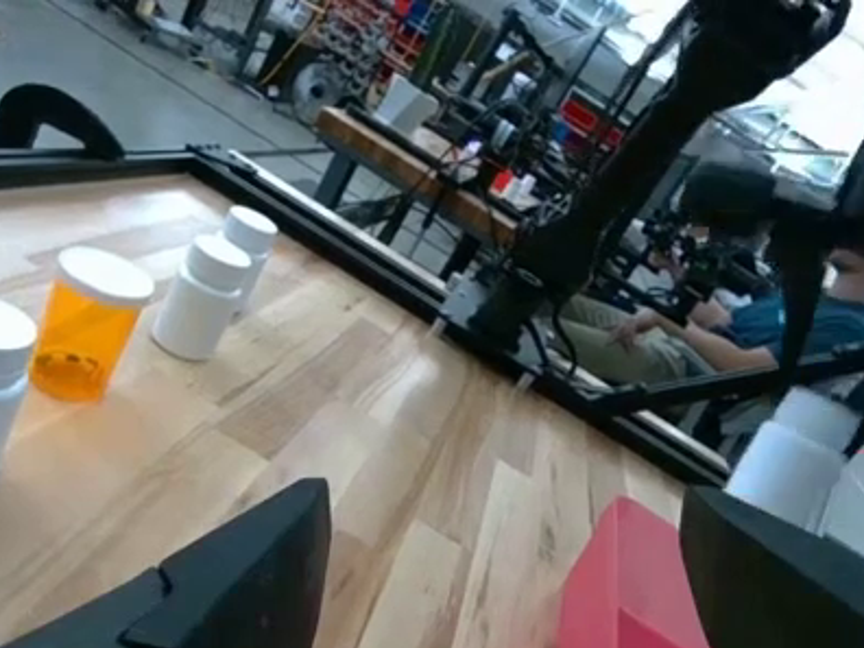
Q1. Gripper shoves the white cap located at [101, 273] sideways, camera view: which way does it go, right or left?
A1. Left

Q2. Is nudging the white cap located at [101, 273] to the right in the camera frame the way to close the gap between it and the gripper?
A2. Yes

